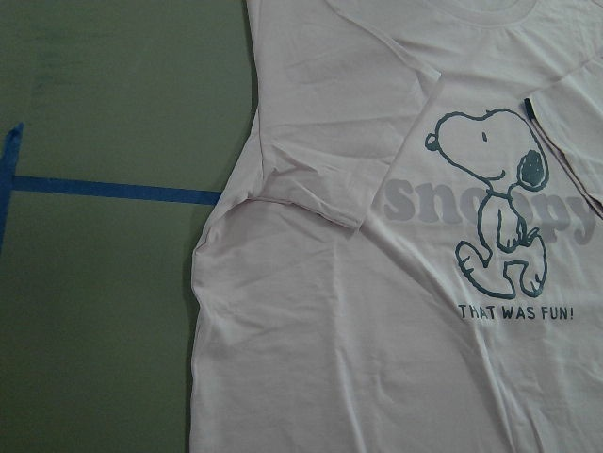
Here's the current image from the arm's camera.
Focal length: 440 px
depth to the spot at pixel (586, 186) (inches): 15.8
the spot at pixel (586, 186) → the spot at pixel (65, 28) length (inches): 17.9
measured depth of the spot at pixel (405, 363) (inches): 12.5
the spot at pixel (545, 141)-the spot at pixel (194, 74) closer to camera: spot at pixel (194, 74)
